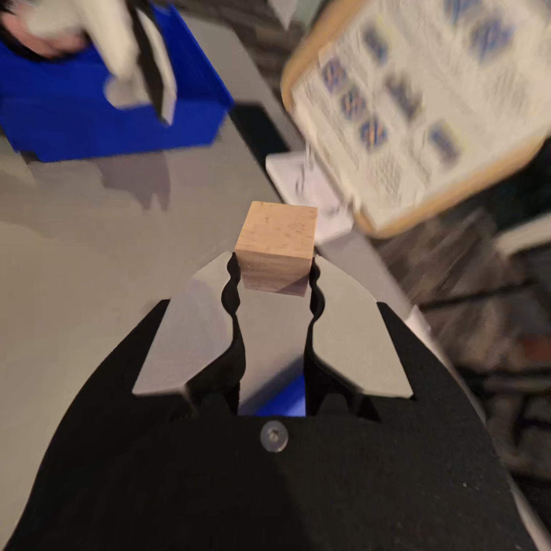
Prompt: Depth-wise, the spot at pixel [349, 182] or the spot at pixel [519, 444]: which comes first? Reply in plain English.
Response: Of the spot at pixel [349, 182] and the spot at pixel [519, 444], the shallower in depth is the spot at pixel [349, 182].

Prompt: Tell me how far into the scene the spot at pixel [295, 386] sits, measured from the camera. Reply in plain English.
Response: The z-distance from the camera to the spot at pixel [295, 386] is 33.8 centimetres.

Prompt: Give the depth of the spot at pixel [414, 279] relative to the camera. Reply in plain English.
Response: The distance between the lens and the spot at pixel [414, 279] is 188.9 centimetres.

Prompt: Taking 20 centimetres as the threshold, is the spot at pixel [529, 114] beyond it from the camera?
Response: yes

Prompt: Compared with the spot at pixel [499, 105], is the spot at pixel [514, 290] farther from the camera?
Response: yes

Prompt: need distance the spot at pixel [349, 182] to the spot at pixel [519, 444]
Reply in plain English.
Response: Going straight from the spot at pixel [349, 182] to the spot at pixel [519, 444] covers 248.6 centimetres.

